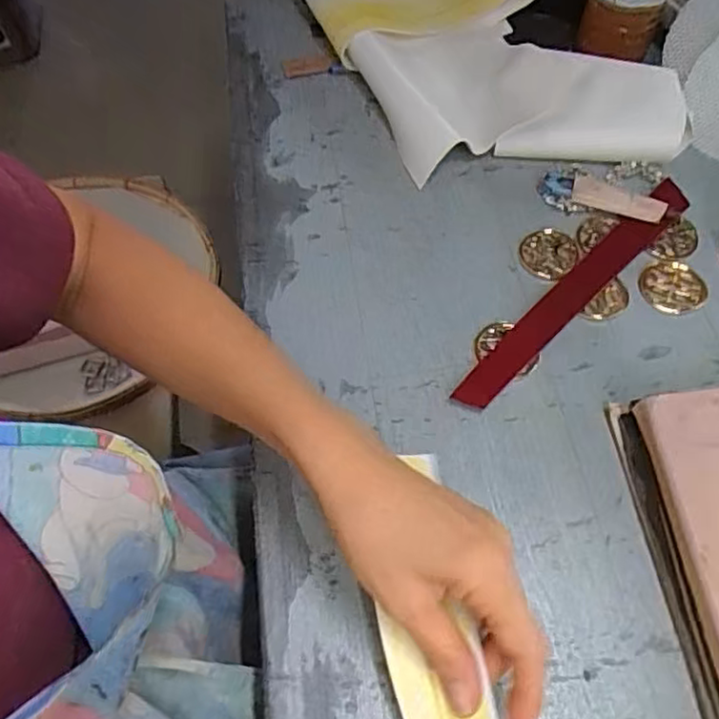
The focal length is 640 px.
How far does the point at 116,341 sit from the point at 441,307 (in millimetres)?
228

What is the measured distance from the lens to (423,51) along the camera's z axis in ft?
1.974

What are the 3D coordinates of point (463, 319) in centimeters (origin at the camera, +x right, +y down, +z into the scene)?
(7.6, -2.9, 47.2)

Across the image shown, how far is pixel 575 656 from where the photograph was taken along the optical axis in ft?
1.197

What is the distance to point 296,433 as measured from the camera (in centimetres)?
32.1

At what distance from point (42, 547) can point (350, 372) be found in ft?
0.769

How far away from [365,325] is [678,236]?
0.827ft

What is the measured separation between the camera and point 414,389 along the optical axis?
1.472ft

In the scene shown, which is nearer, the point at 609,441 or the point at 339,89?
the point at 609,441

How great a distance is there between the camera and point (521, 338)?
465 millimetres

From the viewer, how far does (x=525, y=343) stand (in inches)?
18.18

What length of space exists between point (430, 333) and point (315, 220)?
0.144 metres

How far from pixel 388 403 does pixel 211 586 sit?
19.4cm

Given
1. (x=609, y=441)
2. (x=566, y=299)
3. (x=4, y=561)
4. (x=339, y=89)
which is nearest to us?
(x=4, y=561)

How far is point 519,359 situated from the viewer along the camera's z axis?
1.492 feet

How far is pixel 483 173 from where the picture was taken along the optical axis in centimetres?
54.8

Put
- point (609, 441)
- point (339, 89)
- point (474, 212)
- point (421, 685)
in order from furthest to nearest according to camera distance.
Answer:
point (339, 89)
point (474, 212)
point (609, 441)
point (421, 685)

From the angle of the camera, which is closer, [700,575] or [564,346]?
[700,575]

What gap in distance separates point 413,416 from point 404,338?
0.199 feet

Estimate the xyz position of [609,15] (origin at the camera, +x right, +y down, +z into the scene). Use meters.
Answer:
(0.218, -0.300, 0.561)

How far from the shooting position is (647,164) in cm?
52.9

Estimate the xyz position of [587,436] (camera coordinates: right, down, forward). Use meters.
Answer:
(0.151, 0.051, 0.427)
